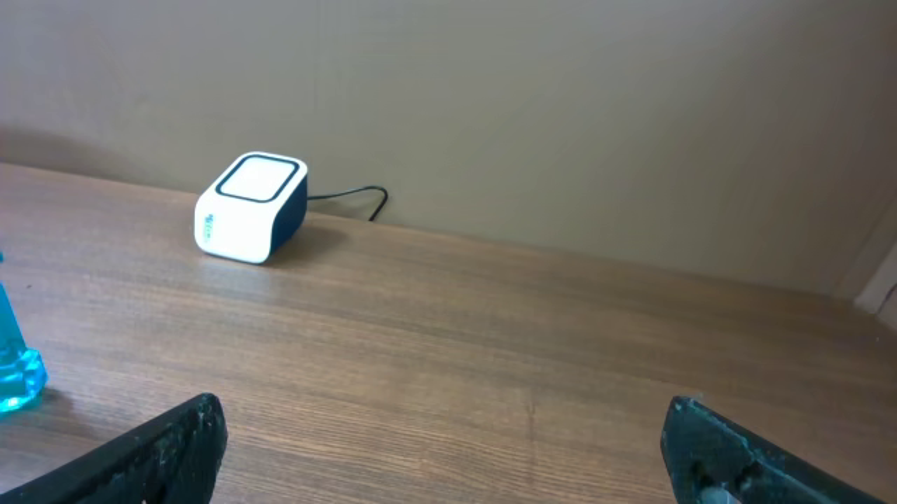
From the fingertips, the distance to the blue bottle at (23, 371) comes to 328 millimetres.
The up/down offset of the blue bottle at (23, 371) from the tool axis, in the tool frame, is 116 millimetres down.
